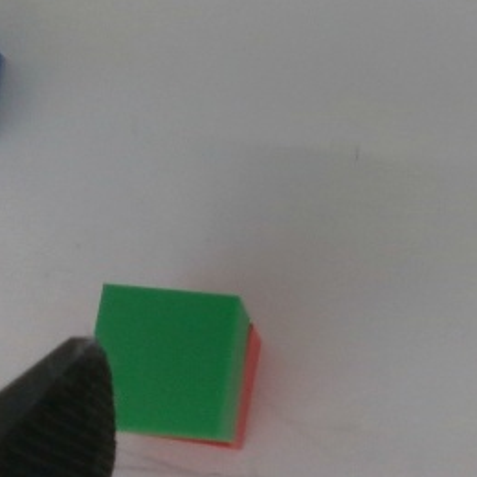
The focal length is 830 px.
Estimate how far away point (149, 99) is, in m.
0.431
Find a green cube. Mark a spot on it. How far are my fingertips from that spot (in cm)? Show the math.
Where the fingertips would meet: pixel (365, 397), depth ≈ 11.9 cm
Green cube: pixel (169, 332), depth ≈ 29.9 cm
Ahead = object depth - fingertip depth = 29.9 - 11.9 = 18.0 cm
Right of the fingertips ≈ -6.1 cm
Down from the fingertips ≈ 2.5 cm
Distance = √(ahead² + right² + down²) = √(18.0² + (-6.1)² + 2.5²) = 19.2 cm
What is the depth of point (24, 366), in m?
0.401
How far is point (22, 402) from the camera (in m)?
0.093
